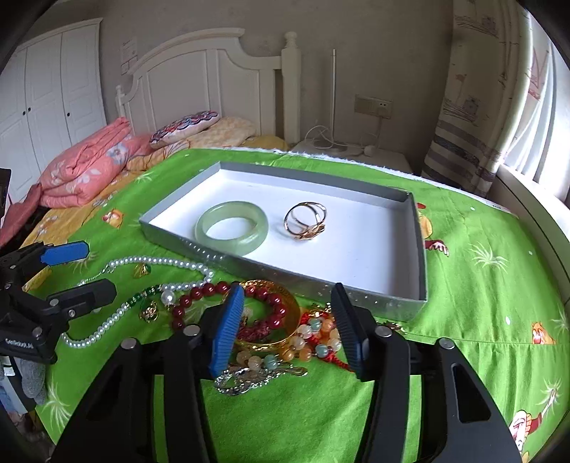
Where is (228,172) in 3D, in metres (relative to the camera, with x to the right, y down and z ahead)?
(-0.091, -0.099, 0.329)

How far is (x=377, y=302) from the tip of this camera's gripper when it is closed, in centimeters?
6.6

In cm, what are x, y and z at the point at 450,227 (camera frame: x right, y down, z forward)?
(22.3, -1.1, 23.8)

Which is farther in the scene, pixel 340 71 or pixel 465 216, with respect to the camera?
pixel 340 71

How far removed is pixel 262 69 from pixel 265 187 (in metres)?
0.90

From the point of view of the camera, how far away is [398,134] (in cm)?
85.0

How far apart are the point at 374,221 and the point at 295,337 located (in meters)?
0.17

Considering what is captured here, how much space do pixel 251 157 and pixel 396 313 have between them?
1.221 feet

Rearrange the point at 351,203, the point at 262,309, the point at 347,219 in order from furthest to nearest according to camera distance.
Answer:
the point at 351,203
the point at 347,219
the point at 262,309

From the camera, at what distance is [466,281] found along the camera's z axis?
0.560 feet

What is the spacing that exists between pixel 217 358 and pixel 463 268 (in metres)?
0.25

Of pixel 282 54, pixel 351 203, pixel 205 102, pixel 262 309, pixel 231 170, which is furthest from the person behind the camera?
pixel 205 102

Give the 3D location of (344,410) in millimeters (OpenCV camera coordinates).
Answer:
(37, 111, 103)

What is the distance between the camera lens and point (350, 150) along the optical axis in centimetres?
86.9

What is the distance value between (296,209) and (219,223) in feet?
0.31

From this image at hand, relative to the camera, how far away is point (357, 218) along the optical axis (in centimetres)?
25.1

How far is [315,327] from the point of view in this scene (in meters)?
0.14

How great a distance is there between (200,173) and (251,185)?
0.259 ft

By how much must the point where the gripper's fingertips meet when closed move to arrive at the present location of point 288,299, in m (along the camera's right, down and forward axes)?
(0.001, 0.012, 0.032)

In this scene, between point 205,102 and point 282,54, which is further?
point 205,102

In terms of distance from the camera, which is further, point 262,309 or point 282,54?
point 282,54

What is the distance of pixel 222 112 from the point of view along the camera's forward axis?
1.04m

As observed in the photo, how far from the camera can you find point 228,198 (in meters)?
0.29

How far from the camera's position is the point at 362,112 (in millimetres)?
853

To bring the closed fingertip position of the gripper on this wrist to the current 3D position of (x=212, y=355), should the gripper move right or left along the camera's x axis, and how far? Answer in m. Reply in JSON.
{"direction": "left", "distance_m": 0.027}

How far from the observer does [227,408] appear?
105 mm

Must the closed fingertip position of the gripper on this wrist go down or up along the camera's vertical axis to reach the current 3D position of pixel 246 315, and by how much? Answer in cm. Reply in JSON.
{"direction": "down", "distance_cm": 2.3}
